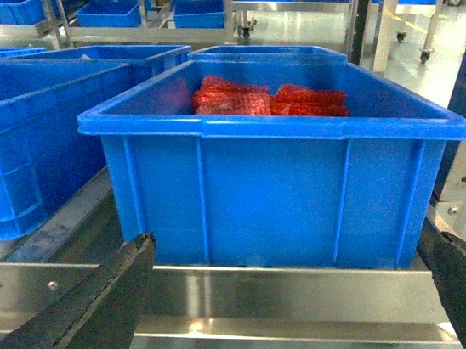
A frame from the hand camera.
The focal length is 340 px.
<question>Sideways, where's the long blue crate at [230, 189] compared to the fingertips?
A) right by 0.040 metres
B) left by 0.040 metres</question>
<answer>B</answer>
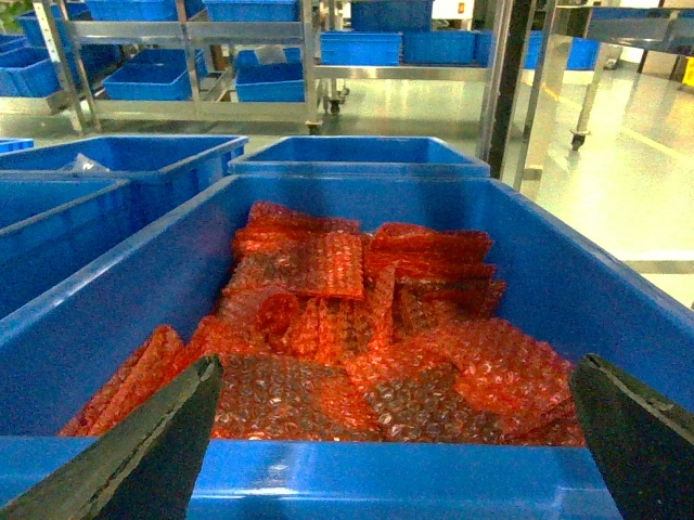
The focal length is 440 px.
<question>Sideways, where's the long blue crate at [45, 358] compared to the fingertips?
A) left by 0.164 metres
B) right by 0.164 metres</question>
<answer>A</answer>
